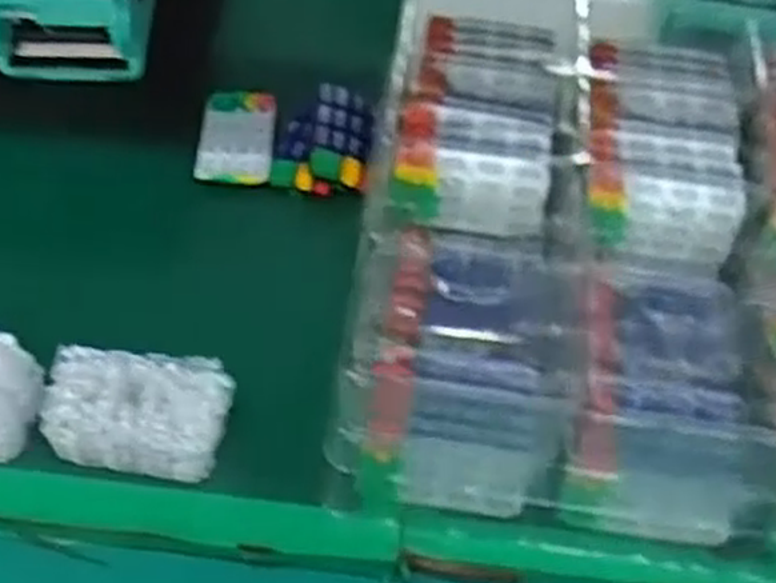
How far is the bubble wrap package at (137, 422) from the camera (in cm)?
42.7
